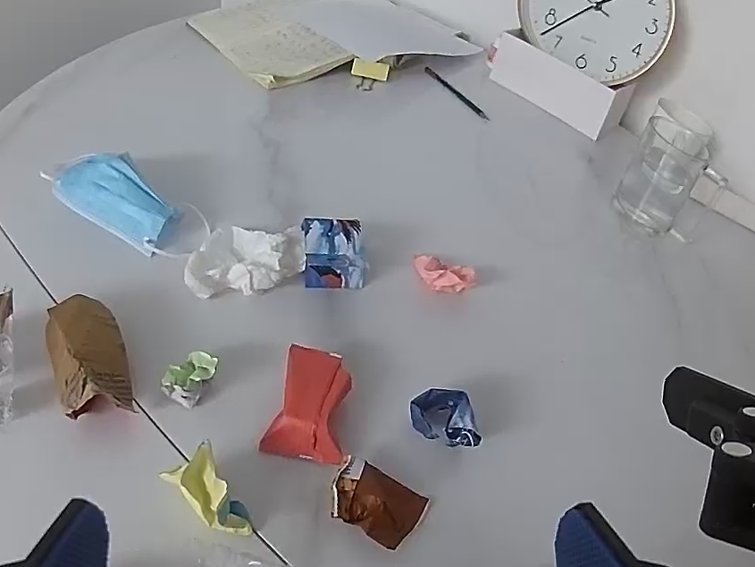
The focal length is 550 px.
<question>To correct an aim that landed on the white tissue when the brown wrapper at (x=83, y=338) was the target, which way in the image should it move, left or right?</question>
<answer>left</answer>
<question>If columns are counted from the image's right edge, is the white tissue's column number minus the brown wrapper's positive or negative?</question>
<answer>negative</answer>
